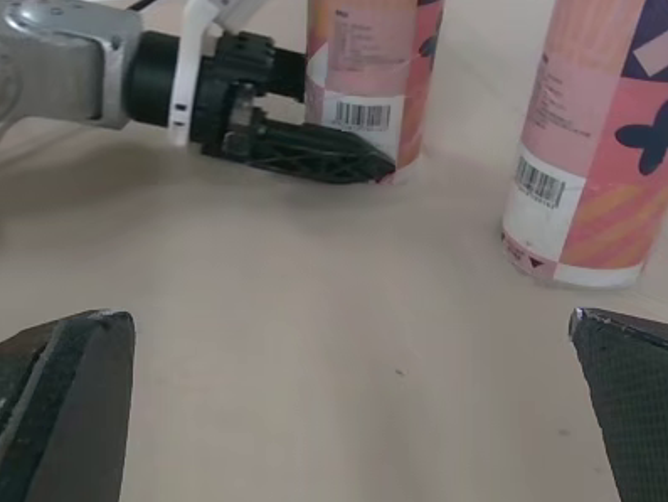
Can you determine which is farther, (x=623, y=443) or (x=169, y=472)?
(x=169, y=472)

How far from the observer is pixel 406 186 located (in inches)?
14.40

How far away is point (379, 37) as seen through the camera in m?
0.304

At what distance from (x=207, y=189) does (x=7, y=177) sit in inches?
4.20

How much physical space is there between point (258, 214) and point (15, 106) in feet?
0.434

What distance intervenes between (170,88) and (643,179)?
217 mm

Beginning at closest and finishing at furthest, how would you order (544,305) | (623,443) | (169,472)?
(623,443) → (169,472) → (544,305)

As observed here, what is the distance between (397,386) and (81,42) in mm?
221

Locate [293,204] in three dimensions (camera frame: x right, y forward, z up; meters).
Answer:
(-0.021, 0.341, 0.024)

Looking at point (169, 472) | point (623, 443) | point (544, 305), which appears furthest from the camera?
point (544, 305)

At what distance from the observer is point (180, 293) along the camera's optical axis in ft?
0.915

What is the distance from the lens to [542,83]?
10.65 inches

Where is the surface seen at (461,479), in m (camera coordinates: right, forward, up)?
(0.041, 0.215, -0.074)

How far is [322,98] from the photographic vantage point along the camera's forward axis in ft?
1.075

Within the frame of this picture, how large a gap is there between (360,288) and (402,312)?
0.022 metres

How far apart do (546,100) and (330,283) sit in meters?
0.116

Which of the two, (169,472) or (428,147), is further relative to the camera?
(428,147)

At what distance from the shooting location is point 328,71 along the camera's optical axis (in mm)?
317

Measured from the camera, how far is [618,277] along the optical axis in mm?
291

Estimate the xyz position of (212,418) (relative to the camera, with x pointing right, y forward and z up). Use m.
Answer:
(-0.042, 0.227, -0.059)

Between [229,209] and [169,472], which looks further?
[229,209]

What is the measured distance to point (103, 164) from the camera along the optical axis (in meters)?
0.357

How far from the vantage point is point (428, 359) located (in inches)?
10.18
